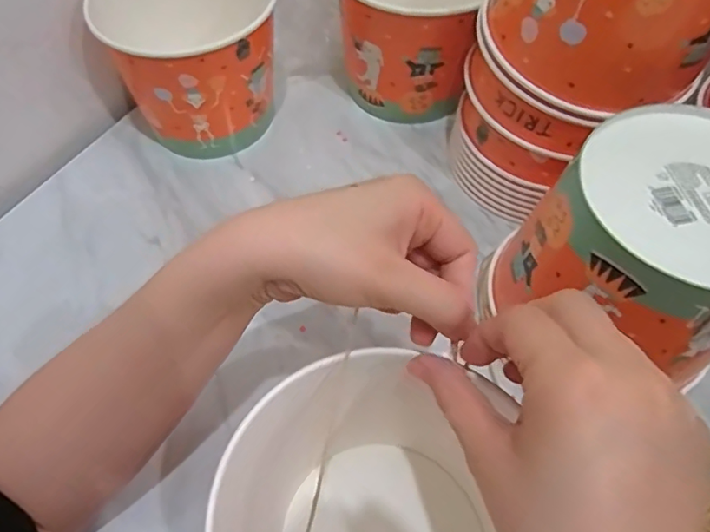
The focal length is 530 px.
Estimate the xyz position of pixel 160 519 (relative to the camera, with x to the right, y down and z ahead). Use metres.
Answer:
(-0.136, 0.176, 0.356)

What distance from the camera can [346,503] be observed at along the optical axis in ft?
1.158

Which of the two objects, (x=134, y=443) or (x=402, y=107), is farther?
(x=402, y=107)

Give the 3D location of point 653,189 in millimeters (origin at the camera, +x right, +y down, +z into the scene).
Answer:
(168, -43, 323)

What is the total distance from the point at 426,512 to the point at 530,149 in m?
0.279

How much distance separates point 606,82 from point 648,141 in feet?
0.181

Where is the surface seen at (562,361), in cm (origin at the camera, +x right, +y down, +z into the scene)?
(7.2, 3.4, 19.6)

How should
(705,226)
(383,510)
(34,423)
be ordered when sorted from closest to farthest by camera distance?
(34,423), (705,226), (383,510)

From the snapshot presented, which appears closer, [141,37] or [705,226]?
[705,226]

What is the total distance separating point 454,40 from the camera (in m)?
0.462

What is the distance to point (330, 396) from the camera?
0.992 ft

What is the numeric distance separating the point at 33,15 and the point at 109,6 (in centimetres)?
6.4

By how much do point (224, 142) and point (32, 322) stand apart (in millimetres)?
239

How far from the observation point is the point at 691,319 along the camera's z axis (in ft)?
0.991

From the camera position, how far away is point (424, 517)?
13.92 inches

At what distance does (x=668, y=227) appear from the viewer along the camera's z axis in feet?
1.012

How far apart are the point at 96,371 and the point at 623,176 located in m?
0.314

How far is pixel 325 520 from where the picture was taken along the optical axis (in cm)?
34.6

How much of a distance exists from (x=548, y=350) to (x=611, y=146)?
0.184m

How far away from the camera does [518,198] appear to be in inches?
18.25

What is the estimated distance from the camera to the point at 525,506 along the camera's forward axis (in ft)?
0.627

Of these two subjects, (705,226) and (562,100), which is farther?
(562,100)

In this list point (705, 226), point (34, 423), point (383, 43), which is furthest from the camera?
point (383, 43)
